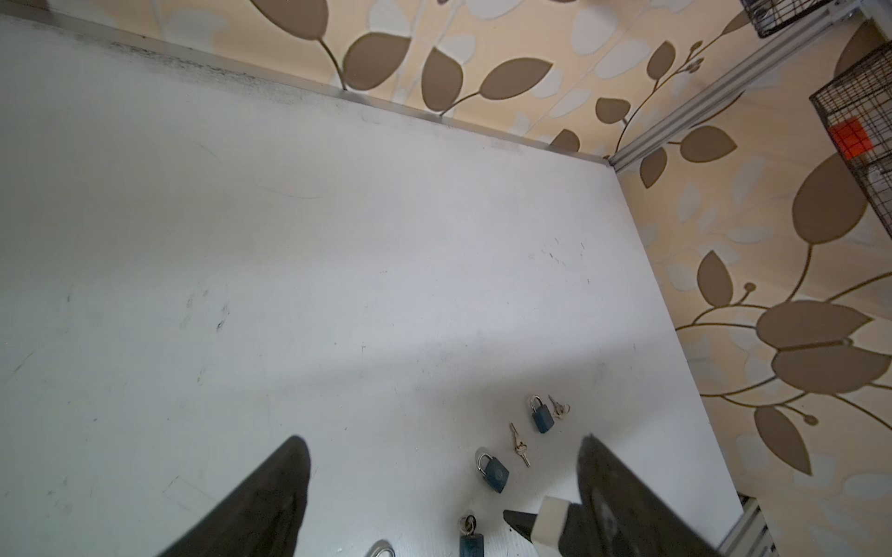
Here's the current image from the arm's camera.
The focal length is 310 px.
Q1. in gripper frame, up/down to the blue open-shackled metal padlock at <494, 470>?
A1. 24.7 centimeters down

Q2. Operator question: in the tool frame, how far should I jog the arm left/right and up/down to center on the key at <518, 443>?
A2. 9.3 centimeters right, 25.5 centimeters down

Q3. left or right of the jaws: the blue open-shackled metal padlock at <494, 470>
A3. right

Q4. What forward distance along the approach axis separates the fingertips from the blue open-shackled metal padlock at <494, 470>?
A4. around 15.8 centimeters

